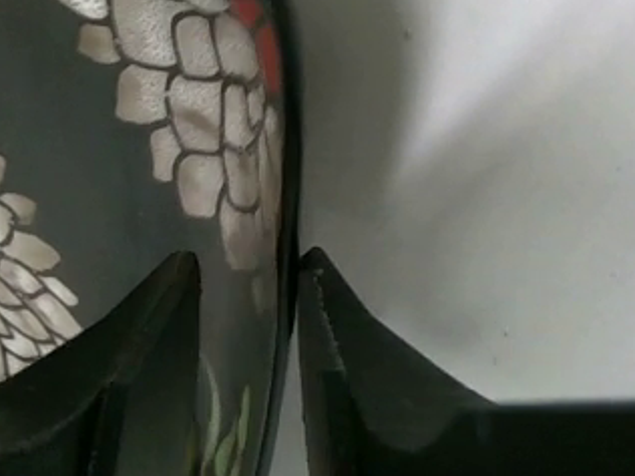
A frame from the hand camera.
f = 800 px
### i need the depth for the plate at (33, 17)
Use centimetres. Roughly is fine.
15

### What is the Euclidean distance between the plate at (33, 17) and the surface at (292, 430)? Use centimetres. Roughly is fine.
13

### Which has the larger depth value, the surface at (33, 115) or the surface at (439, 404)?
surface at (33, 115)

